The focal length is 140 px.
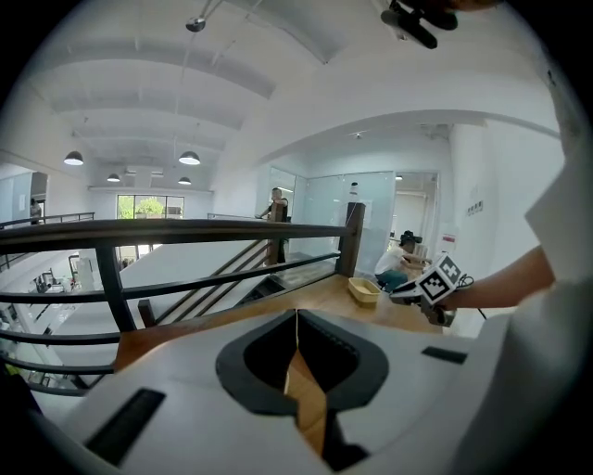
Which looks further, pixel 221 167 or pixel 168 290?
pixel 221 167

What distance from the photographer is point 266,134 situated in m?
2.347

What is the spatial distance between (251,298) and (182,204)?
16.837ft

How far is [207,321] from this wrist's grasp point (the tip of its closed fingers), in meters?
0.398

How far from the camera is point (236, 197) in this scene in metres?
3.698

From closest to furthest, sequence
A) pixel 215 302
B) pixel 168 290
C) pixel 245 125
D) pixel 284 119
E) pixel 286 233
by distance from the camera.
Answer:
pixel 168 290 < pixel 286 233 < pixel 215 302 < pixel 284 119 < pixel 245 125

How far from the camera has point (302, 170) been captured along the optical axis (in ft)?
12.876

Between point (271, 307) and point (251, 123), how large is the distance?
394.8 cm

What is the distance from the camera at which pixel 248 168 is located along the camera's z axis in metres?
3.168

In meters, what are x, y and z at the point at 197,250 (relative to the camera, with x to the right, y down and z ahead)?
(-1.282, 0.153, 1.656)

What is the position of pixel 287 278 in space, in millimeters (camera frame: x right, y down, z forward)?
(-113, 706, 2404)

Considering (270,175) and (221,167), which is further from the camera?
(221,167)

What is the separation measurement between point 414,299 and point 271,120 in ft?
10.477

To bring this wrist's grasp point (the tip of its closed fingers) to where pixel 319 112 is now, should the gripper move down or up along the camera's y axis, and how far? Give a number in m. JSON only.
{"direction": "up", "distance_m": 1.707}

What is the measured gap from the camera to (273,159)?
252.5 cm

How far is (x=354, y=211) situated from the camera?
1.307 m

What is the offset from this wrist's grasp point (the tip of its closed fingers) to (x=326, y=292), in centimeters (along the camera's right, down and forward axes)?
(14.0, 19.4, 49.9)

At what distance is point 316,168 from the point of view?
3.806 metres

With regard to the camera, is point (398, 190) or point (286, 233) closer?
point (286, 233)

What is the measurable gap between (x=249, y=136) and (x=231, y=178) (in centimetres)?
148.4

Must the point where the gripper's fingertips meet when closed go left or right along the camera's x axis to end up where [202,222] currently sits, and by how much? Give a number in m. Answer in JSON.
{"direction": "left", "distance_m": 0.299}

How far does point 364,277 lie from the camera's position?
279.8 centimetres

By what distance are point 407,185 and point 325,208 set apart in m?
3.169

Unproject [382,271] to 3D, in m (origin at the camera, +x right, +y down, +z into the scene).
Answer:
(1.449, 0.541, 2.062)

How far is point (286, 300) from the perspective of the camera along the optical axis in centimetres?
52.4

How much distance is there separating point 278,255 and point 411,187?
5128 mm

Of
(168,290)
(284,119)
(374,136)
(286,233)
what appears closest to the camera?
(168,290)
